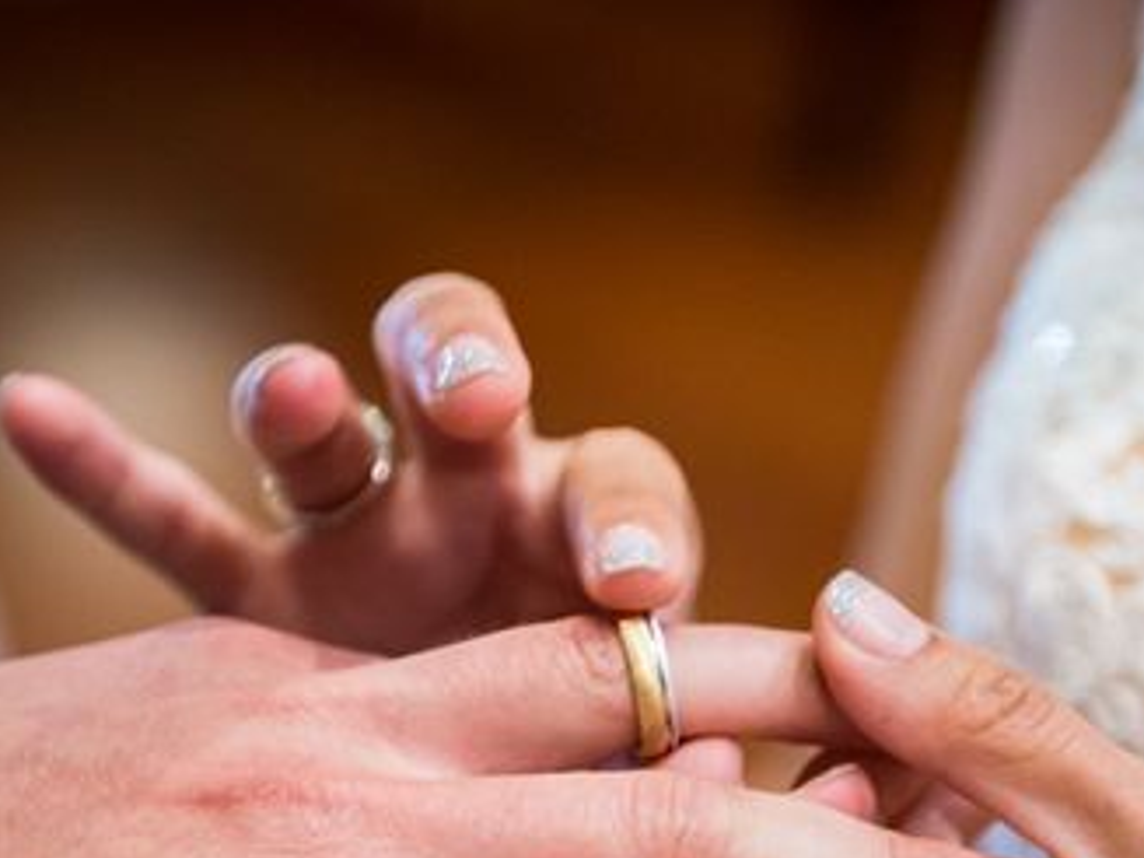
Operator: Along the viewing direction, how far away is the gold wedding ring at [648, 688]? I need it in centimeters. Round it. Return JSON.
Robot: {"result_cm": 53}
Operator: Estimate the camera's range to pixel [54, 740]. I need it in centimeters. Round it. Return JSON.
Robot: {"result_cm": 53}
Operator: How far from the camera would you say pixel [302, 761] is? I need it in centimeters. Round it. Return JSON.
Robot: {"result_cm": 52}
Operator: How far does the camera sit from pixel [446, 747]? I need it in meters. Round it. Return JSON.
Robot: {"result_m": 0.53}
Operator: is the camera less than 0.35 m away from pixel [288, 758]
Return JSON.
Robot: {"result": false}
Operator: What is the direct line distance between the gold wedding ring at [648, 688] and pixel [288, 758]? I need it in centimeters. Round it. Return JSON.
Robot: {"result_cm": 6}
